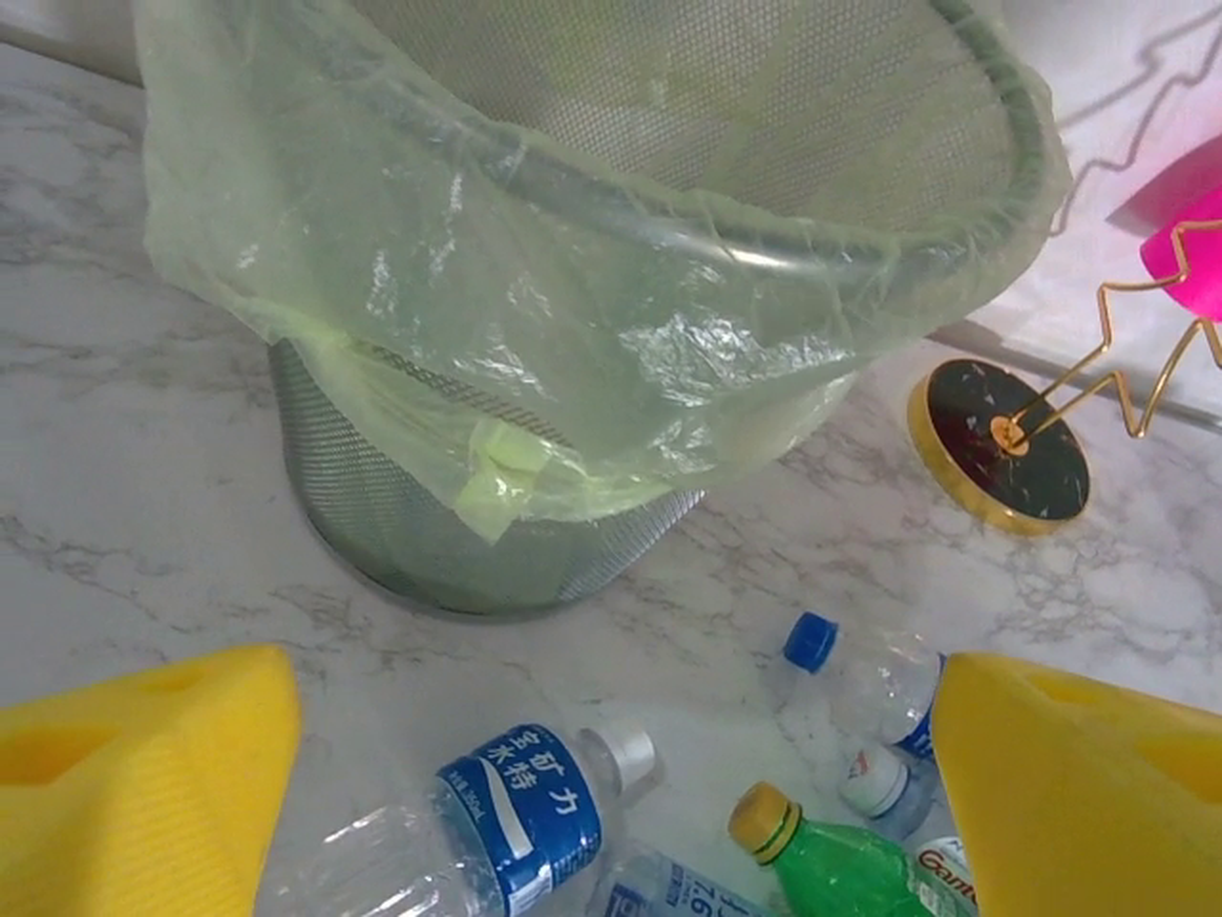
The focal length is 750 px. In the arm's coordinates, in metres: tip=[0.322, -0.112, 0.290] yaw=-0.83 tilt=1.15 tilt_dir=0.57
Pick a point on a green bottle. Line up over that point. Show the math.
Green bottle: pixel (837, 870)
Spot straight below the gripper: (385, 879)
Gap right in the picture ≈ 0.189 m
Gap up in the picture ≈ 0.008 m
Picture right, in the arm's axes = (cos(yaw), sin(yaw)) = (cos(-0.83), sin(-0.83)) = (0.675, -0.738)
Picture up, in the arm's axes = (-sin(yaw), cos(yaw)) = (0.738, 0.675)
Move = gap right × picture right + gap up × picture up = 0.189 × (0.675, -0.738) + 0.008 × (0.738, 0.675) = (0.133, -0.134) m
Goal = tip + move = (0.322, -0.112) + (0.133, -0.134) = (0.455, -0.246) m
Distance to move = √(0.133² + (-0.134)²) = 0.189 m
Lined up to begin with (within 0.02 m)? 0.189 ≥ 0.02, so no
